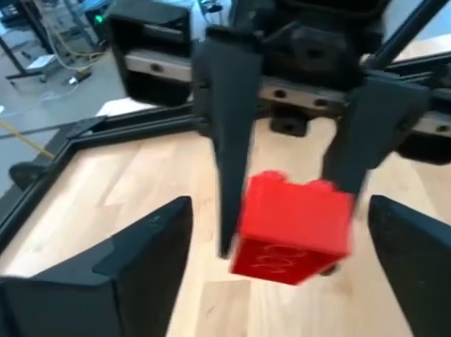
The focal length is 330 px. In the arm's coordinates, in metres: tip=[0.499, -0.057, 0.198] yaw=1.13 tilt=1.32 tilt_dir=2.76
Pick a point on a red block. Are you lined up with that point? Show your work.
Red block: at (294, 228)
Going straight down, the gripper lands at: (279, 216)
Offset right in the image ~ 0.005 m
Offset up in the image ~ -0.012 m
Image right, in the arm's axes = (cos(yaw), sin(yaw)) = (cos(1.13), sin(1.13)) = (0.427, 0.904)
Image up, in the arm's axes = (-sin(yaw), cos(yaw)) = (-0.904, 0.427)
Move = offset right * image right + offset up * image up = 0.005 * (0.427, 0.904) + (-0.012) * (-0.904, 0.427) = (0.013, -0.001) m
New position = tip + move = (0.499, -0.057) + (0.013, -0.001) = (0.512, -0.058) m
Distance to move = sqrt(0.013**2 + (-0.001)**2) = 0.013 m
Lined up (within 0.02 m)? 0.013 < 0.02, so yes
